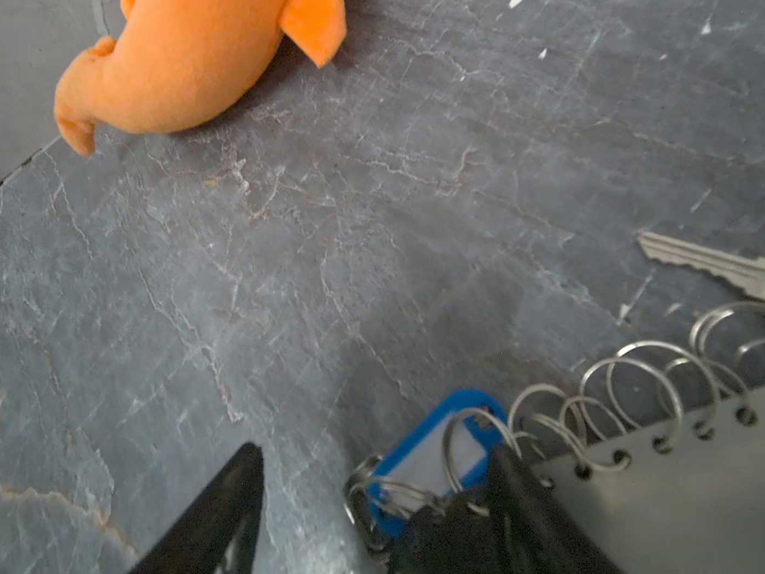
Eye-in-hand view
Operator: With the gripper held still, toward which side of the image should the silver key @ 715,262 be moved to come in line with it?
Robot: left
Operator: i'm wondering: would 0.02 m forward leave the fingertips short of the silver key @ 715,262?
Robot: yes
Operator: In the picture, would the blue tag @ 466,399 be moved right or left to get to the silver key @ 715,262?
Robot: right
